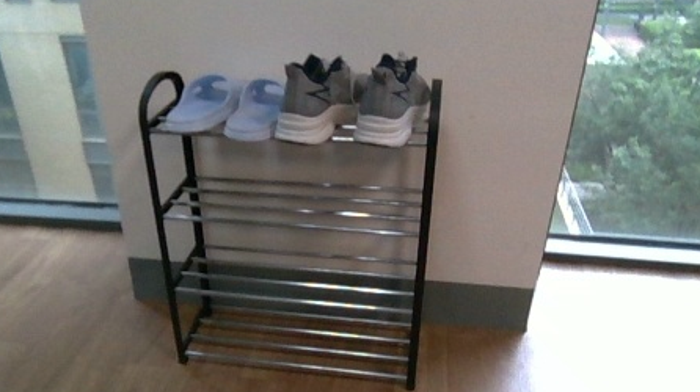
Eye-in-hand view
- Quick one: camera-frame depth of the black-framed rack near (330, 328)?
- It's 140.5 centimetres away.
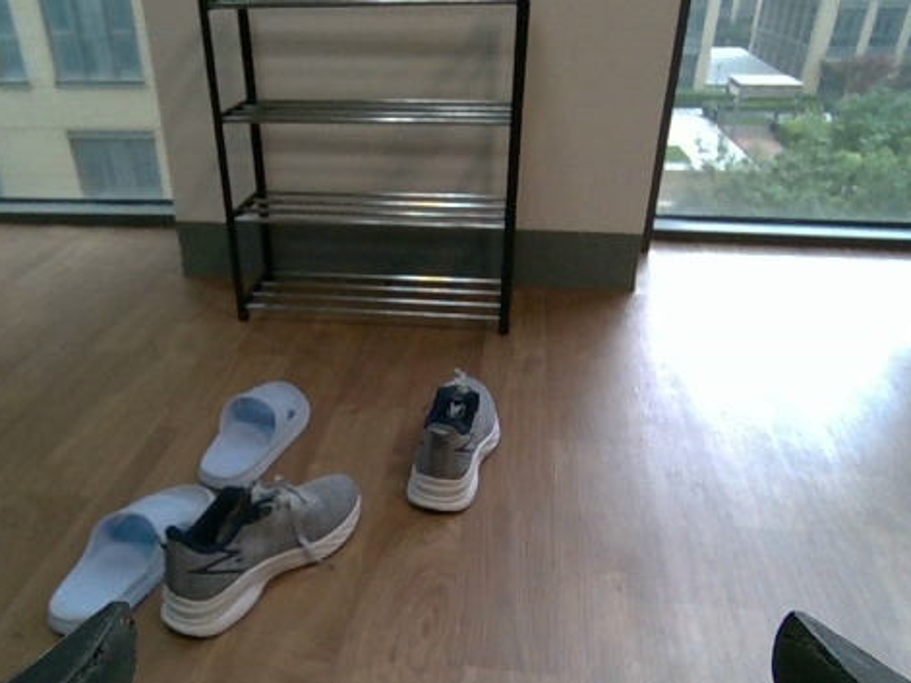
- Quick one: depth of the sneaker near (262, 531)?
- It's 84.4 centimetres away.
